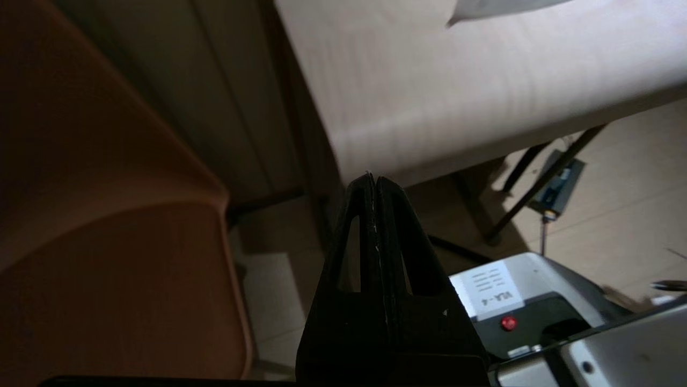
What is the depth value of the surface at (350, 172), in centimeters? That's 28.0 centimeters.
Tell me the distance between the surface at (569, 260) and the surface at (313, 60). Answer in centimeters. I'd say 103.3 centimeters.
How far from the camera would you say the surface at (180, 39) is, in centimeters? Roughly 56.0 centimeters from the viewpoint.
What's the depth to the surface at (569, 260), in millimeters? The depth is 1015 millimeters.
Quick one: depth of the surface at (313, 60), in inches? About 12.4 inches from the camera.
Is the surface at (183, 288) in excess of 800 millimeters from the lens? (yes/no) No.
